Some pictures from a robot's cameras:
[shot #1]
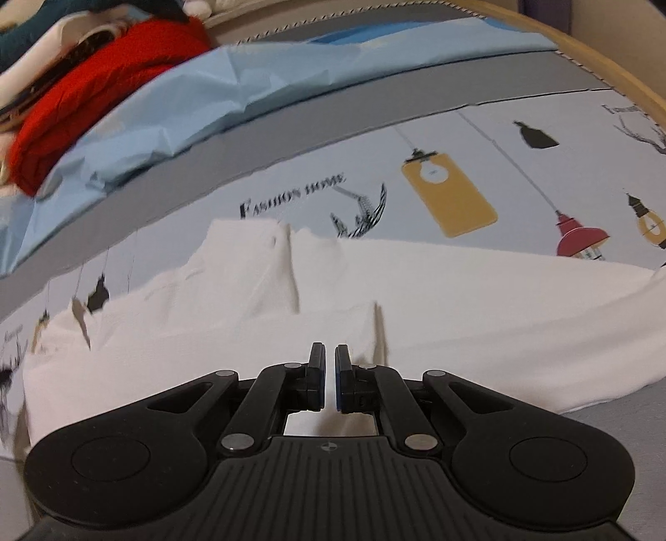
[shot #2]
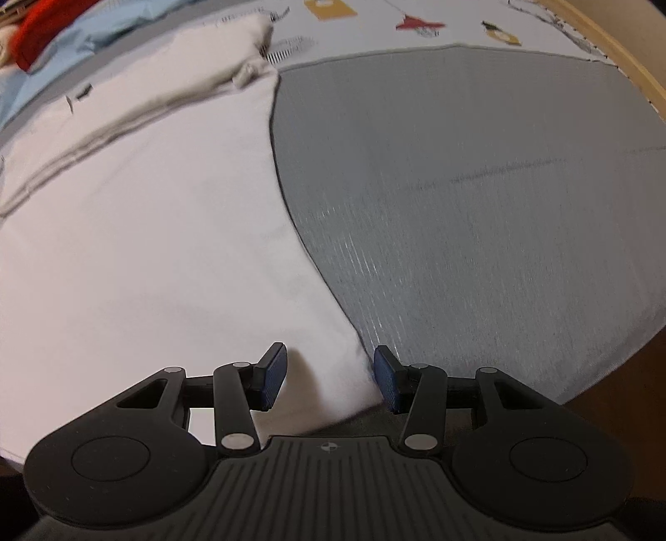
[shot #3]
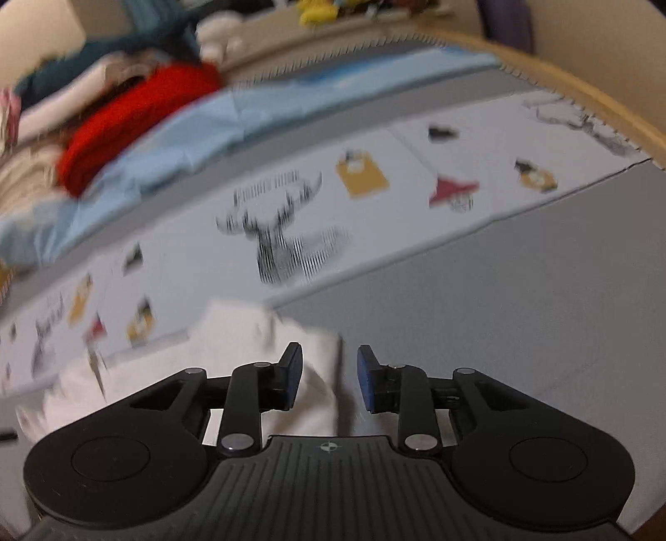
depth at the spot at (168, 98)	64 centimeters
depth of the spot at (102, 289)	50 centimeters
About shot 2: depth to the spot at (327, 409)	17 centimeters
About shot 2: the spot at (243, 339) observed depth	19 centimeters
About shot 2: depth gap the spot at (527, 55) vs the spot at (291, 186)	6 centimeters
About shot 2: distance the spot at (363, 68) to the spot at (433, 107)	9 centimeters
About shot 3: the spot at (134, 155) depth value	68 centimeters
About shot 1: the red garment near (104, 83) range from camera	39 centimeters
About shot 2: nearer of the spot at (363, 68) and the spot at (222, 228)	the spot at (222, 228)
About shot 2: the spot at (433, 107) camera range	25 centimeters
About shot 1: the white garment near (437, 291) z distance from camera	24 centimeters
